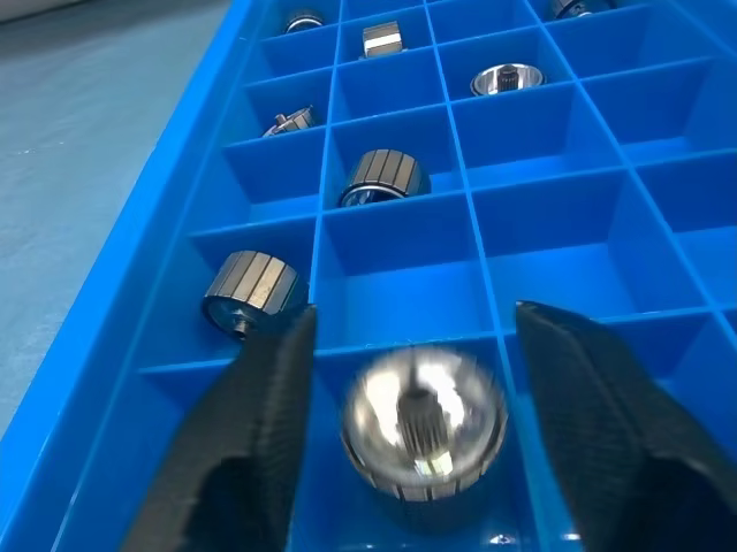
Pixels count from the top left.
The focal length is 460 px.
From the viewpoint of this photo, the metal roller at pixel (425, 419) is 10 cm away.
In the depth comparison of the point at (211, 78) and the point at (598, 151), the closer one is the point at (598, 151).
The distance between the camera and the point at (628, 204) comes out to 15 cm.
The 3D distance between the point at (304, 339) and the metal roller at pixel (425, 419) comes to 3 cm.
